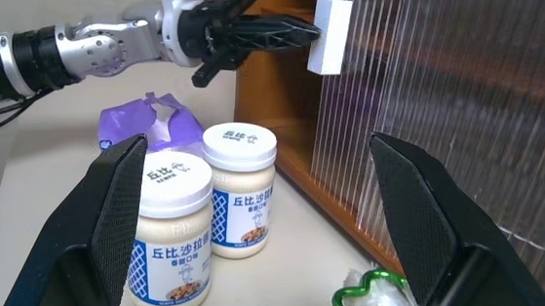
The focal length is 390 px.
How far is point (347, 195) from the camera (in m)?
0.30
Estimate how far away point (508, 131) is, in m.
0.19
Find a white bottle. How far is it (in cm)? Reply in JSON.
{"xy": [240, 149], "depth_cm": 26.0}
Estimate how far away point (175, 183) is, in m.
0.22
